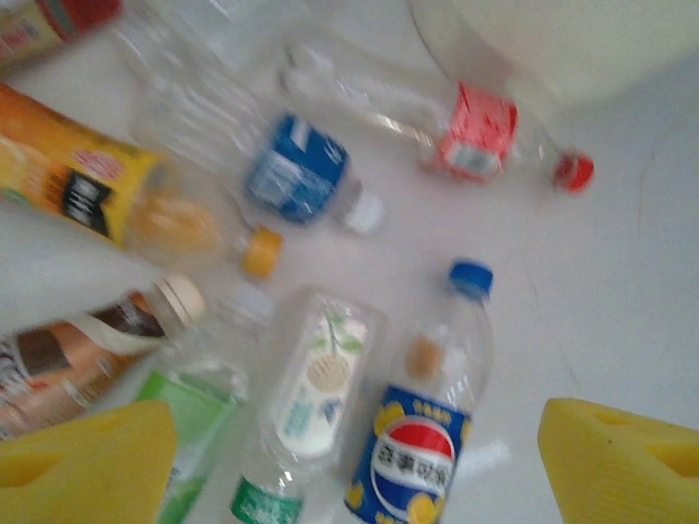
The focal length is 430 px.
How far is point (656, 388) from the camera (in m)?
0.359
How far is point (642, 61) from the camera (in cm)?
27.5
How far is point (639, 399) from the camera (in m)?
0.353
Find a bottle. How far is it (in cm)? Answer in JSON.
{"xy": [472, 135], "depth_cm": 28.7}
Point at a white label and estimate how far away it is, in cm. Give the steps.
Position in the image: (311, 415)
Edges: (297, 453), (349, 317)
Size in pixels = sqrt((349 - 297)^2 + (453 - 317)^2) = 146 px
Physical size ≈ 7.8 cm
Distance from the camera = focal length * physical size / size in pixels = 430 * 7.8 / 146 = 23.0 cm
